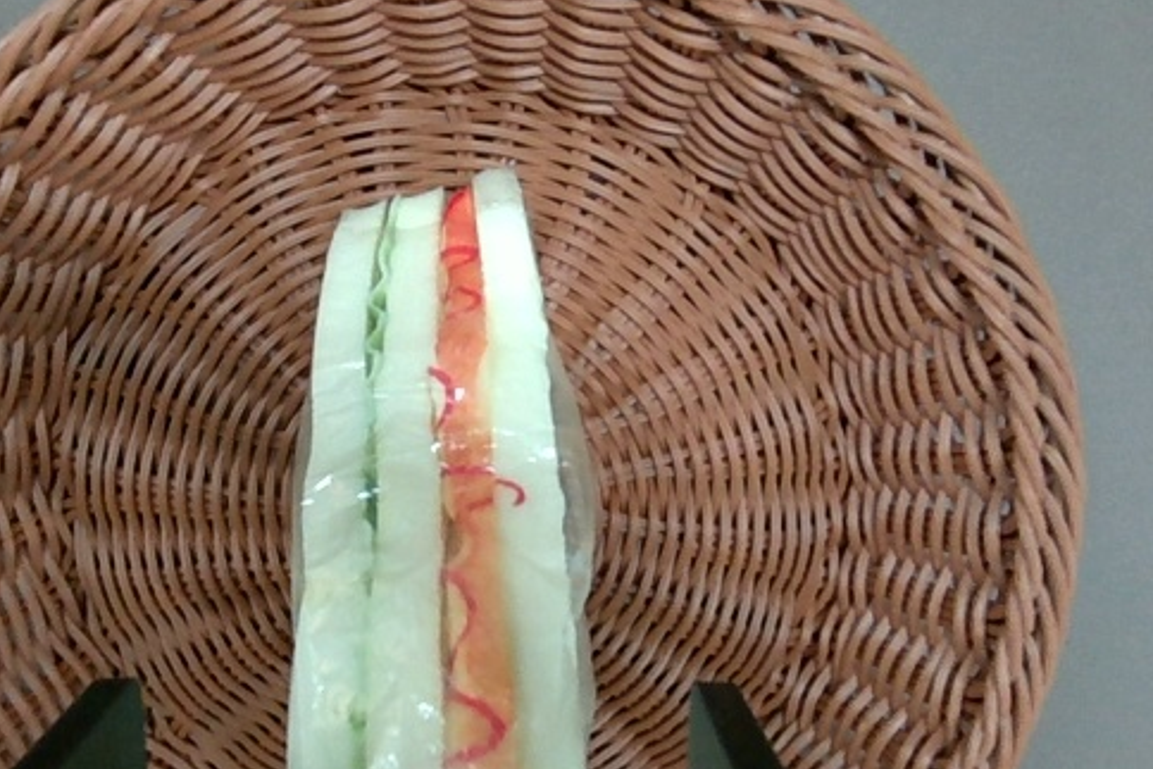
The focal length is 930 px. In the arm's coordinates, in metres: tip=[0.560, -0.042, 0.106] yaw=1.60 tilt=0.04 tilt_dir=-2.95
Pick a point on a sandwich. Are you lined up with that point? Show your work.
Sandwich: at (434, 558)
Where the gripper would land: (424, 696)
Offset right in the image ≈ 0.002 m
Offset up in the image ≈ 0.025 m
Image right, in the arm's axes = (cos(yaw), sin(yaw)) = (cos(1.60), sin(1.60)) = (-0.029, 1.000)
Image up, in the arm's axes = (-sin(yaw), cos(yaw)) = (-1.000, -0.029)
Move = offset right · image right + offset up · image up = 0.002 · (-0.029, 1.000) + 0.025 · (-1.000, -0.029) = (-0.025, 0.001) m
New position = tip + move = (0.560, -0.042) + (-0.025, 0.001) = (0.535, -0.041) m
Length of the move = √((-0.025)² + 0.001²) = 0.025 m
Lined up (within 0.02 m)? 0.025 ≥ 0.02, so no
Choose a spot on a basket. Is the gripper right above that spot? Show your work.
Basket: at (820, 415)
Where the gripper would land: (424, 696)
Offset right in the image ≈ 0.101 m
Offset up in the image ≈ 0.036 m
Image right, in the arm's axes = (cos(yaw), sin(yaw)) = (cos(1.60), sin(1.60)) = (-0.029, 1.000)
Image up, in the arm's axes = (-sin(yaw), cos(yaw)) = (-1.000, -0.029)
Move = offset right · image right + offset up · image up = 0.101 · (-0.029, 1.000) + 0.036 · (-1.000, -0.029) = (-0.039, 0.100) m
New position = tip + move = (0.560, -0.042) + (-0.039, 0.100) = (0.521, 0.058) m
Length of the move = √((-0.039)² + 0.100²) = 0.107 m
Lined up (within 0.02 m)? 0.107 ≥ 0.02, so no
